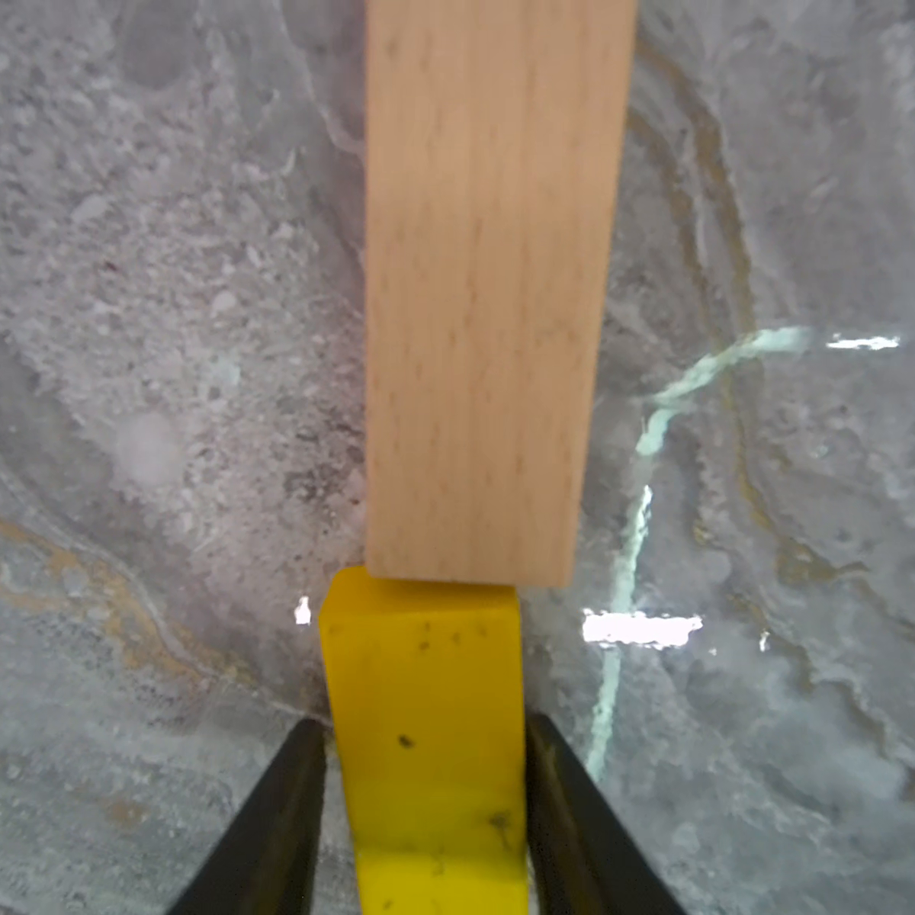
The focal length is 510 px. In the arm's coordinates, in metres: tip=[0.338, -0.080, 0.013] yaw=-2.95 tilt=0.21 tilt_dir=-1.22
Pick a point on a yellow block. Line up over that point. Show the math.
Yellow block: at (427, 712)
Spot straight below the gripper: (424, 739)
Offset right in the image ≈ 0.000 m
Offset up in the image ≈ 0.017 m
Image right, in the arm's axes = (cos(yaw), sin(yaw)) = (cos(-2.95), sin(-2.95)) = (-0.982, -0.190)
Image up, in the arm's axes = (-sin(yaw), cos(yaw)) = (0.190, -0.982)
Move = offset right × image right + offset up × image up = 0.000 × (-0.982, -0.190) + 0.017 × (0.190, -0.982) = (0.003, -0.017) m
Target = tip + move = (0.338, -0.080) + (0.003, -0.017) = (0.341, -0.097) m
Length of the move = √(0.003² + (-0.017)²) = 0.017 m
Lined up before the move (within 0.02 m)? 0.017 < 0.02, so yes
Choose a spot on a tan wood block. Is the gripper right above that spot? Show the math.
Tan wood block: at (481, 277)
Spot straight below the gripper: (424, 739)
Offset right in the image ≈ 0.007 m
Offset up in the image ≈ 0.076 m
Image right, in the arm's axes = (cos(yaw), sin(yaw)) = (cos(-2.95), sin(-2.95)) = (-0.982, -0.190)
Image up, in the arm's axes = (-sin(yaw), cos(yaw)) = (0.190, -0.982)
Move = offset right × image right + offset up × image up = 0.007 × (-0.982, -0.190) + 0.076 × (0.190, -0.982) = (0.008, -0.076) m
Target = tip + move = (0.338, -0.080) + (0.008, -0.076) = (0.346, -0.156) m
Length of the move = √(0.008² + (-0.076)²) = 0.076 m
Lined up (within 0.02 m)? 0.076 ≥ 0.02, so no
